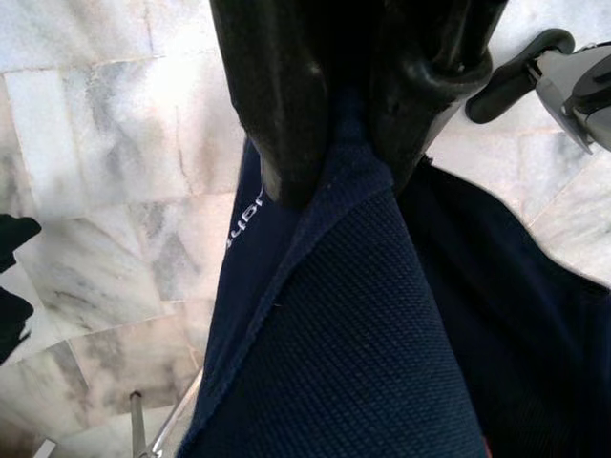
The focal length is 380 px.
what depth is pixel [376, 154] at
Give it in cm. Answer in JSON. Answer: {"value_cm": 6.9}
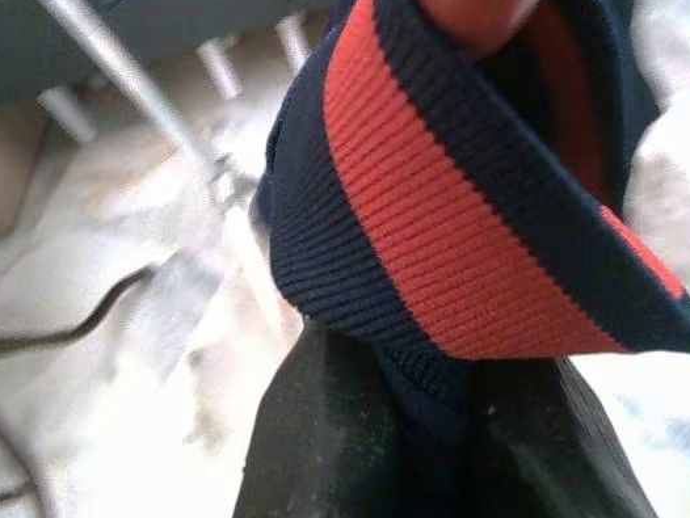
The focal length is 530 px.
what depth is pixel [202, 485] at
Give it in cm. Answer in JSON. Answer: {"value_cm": 77.1}
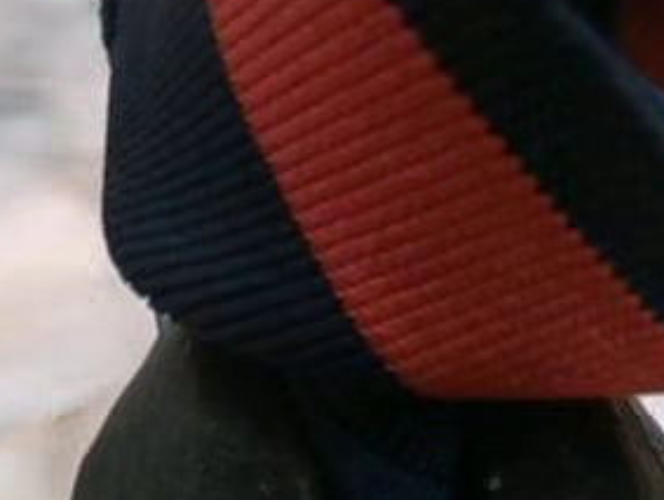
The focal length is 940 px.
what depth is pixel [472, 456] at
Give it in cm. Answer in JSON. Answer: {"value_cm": 6.4}
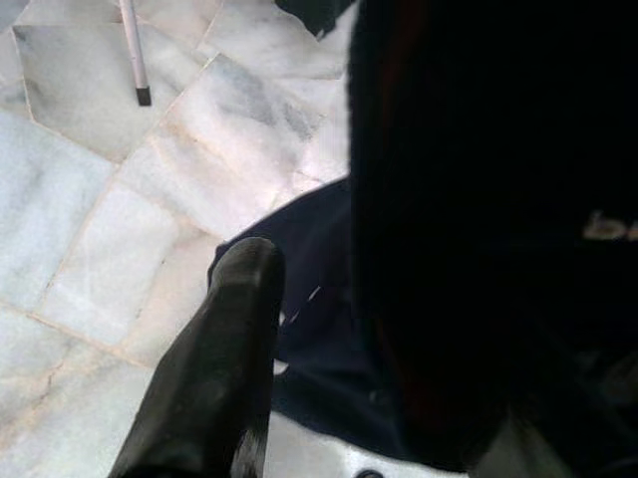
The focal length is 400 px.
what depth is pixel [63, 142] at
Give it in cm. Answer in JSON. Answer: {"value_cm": 66.6}
